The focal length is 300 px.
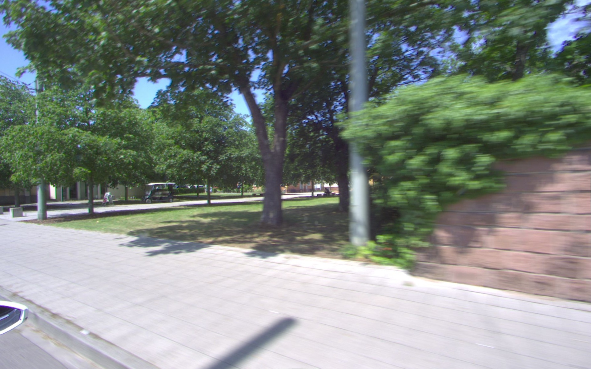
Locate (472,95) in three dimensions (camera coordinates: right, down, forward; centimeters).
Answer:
(199, -102, 341)

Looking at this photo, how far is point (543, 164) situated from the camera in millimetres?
3316

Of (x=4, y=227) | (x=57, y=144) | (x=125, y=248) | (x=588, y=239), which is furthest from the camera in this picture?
(x=57, y=144)

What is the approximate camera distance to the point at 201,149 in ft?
75.9

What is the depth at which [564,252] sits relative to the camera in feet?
10.6

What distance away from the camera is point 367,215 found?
5559 mm

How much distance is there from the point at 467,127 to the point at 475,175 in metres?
0.56

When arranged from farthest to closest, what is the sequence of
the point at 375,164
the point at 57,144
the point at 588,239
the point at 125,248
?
the point at 57,144 → the point at 125,248 → the point at 375,164 → the point at 588,239

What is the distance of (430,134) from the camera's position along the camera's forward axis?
145 inches

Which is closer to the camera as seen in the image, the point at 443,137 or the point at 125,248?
the point at 443,137

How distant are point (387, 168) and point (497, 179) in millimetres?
1266

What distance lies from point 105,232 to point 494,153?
33.4 ft

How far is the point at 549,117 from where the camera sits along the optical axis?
3181 mm

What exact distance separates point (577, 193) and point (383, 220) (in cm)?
399

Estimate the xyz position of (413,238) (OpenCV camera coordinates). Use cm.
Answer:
(159, 62, 409)

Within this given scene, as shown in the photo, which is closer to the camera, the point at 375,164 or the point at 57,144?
the point at 375,164

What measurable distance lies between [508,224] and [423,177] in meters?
1.06

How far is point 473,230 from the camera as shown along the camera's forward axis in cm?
373

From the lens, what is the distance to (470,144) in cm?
362

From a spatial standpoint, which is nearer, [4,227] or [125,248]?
[125,248]

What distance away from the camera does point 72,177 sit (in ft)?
50.5

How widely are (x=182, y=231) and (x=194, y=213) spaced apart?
5971 mm

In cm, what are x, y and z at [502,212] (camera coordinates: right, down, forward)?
(242, 26, 353)
